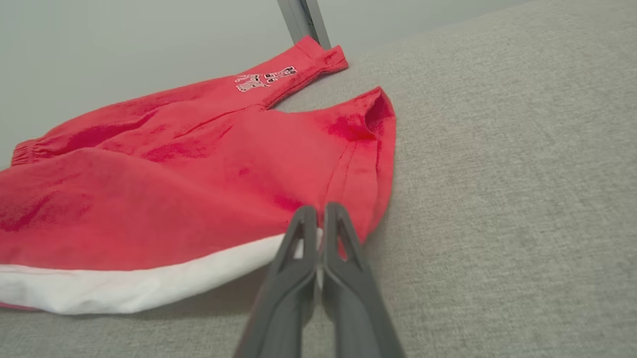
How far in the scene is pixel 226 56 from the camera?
2.309ft

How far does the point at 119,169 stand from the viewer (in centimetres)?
19.6

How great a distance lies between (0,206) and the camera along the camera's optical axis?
0.736 ft

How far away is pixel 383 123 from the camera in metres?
0.21

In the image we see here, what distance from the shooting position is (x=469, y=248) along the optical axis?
0.453 ft

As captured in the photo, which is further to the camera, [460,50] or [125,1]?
[125,1]

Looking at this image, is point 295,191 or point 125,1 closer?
point 295,191

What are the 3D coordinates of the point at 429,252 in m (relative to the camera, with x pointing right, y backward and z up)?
(0.043, -0.142, -0.029)

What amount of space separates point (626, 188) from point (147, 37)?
76.0 centimetres

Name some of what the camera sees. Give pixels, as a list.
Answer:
- garment (173, 181)

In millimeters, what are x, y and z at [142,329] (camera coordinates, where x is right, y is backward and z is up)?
(-79, -159, -67)

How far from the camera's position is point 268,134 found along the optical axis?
0.638 feet

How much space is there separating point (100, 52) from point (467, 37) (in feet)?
2.32

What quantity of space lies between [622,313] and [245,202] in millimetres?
142

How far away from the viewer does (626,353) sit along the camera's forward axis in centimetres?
10.0

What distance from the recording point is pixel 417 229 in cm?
15.2

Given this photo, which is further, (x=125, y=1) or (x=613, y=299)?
(x=125, y=1)
